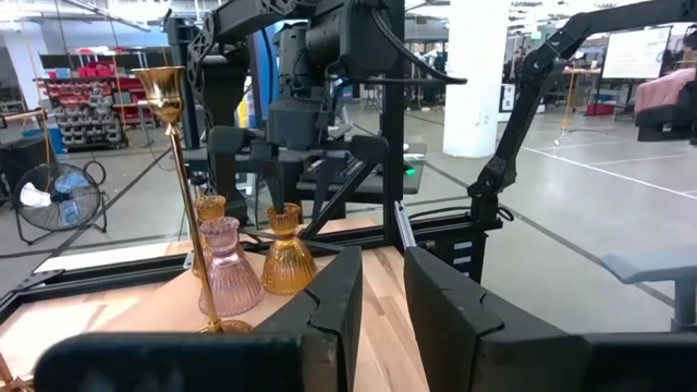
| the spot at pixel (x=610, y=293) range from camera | 204.1 centimeters |
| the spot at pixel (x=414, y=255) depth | 9.7 centimeters |
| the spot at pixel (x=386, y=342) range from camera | 52.1 centimeters |
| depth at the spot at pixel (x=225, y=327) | 33.4 centimeters |
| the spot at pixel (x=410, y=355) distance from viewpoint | 49.4 centimeters |
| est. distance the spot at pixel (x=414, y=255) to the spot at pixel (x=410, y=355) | 45.1 centimeters |
